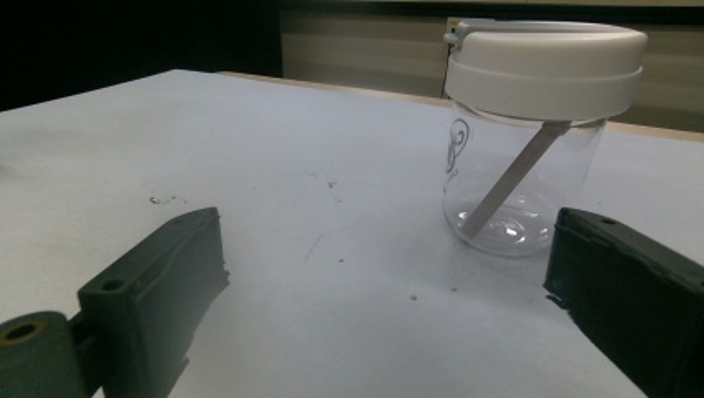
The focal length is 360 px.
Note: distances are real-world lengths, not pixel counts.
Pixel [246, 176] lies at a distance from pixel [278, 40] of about 111.9 cm.
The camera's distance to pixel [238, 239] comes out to 22.9 cm.
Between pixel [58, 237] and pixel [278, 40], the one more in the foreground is pixel [58, 237].
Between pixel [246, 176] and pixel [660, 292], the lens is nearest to pixel [660, 292].
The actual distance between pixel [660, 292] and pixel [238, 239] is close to 20.9 cm.
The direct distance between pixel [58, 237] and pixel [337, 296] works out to 18.6 cm.
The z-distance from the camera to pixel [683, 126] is 125.9 cm.
